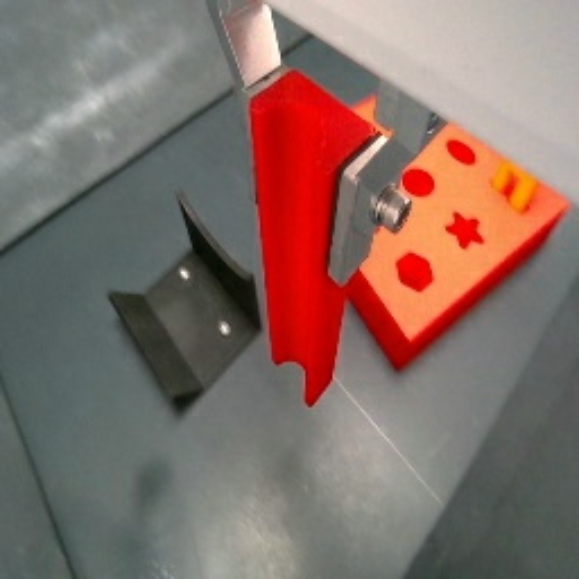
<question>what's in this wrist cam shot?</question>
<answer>A gripper holds a long red grooved part above a grey surface, with a black bracket-like holder and a block with shaped holes nearby.</answer>
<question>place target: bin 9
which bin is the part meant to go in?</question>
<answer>Bin 9</answer>
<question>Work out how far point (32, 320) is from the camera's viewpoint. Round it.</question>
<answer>About 40 cm</answer>
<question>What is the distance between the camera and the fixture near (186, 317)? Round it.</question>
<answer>About 38 cm</answer>
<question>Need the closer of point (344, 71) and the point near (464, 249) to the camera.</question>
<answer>The point near (464, 249)</answer>
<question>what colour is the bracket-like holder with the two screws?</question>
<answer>Black</answer>
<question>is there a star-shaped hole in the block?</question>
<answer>Yes, there is</answer>
